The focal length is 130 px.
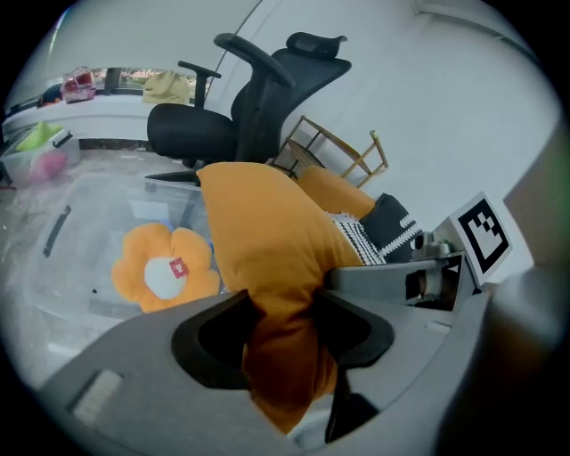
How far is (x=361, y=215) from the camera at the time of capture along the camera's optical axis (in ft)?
2.187

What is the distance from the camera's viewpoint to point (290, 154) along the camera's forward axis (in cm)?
118.1

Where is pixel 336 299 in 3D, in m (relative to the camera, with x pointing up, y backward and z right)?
(-0.042, -0.069, 0.029)

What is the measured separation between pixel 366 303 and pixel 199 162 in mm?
1136

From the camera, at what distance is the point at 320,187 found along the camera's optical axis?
1.426 ft

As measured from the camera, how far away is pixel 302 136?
1.073 m

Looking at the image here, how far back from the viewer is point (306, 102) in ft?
3.321

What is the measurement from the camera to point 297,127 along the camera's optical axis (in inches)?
42.96

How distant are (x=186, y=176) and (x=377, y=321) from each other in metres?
0.851

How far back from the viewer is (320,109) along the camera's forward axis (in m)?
0.944

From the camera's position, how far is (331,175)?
43.1 centimetres

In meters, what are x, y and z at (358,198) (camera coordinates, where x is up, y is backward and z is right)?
(0.132, -0.559, 0.331)
